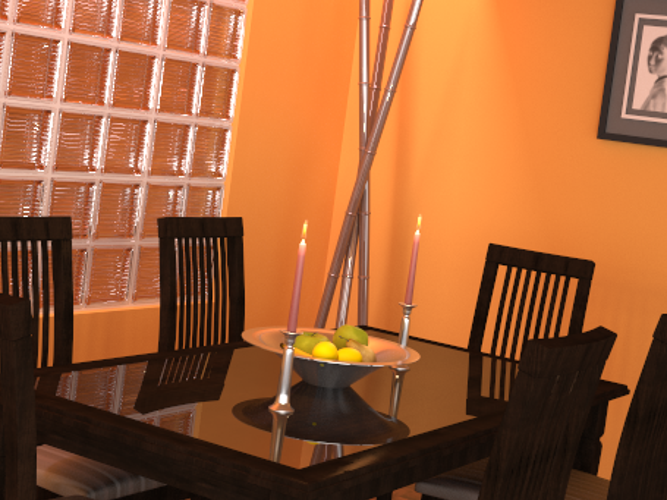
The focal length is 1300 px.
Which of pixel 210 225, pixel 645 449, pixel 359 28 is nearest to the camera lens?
pixel 645 449

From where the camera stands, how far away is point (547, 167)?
3973 millimetres

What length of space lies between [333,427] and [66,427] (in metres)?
0.42

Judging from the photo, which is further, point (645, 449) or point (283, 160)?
point (283, 160)

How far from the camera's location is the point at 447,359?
286cm

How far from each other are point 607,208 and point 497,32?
665mm

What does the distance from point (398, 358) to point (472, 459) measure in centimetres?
25

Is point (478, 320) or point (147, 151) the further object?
point (147, 151)

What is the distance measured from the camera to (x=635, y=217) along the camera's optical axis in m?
3.82

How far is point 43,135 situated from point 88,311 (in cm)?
51

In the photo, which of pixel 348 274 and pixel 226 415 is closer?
pixel 226 415

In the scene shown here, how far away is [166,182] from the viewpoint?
3.67m

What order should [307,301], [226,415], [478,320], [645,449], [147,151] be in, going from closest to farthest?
[226,415], [645,449], [478,320], [147,151], [307,301]

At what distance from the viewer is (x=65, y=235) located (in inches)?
104

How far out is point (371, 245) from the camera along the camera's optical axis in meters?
4.32

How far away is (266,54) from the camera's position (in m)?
3.94

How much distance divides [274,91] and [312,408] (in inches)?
76.0

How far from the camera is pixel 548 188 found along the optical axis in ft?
13.0

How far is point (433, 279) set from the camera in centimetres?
420

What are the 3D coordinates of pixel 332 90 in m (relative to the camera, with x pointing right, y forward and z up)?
(0.00, 4.27, 0.53)

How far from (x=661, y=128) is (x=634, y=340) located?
2.08ft

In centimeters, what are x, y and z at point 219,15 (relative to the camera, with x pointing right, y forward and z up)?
(-33, 374, 68)

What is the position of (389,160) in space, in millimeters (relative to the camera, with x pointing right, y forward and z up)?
(185, 4279, 296)
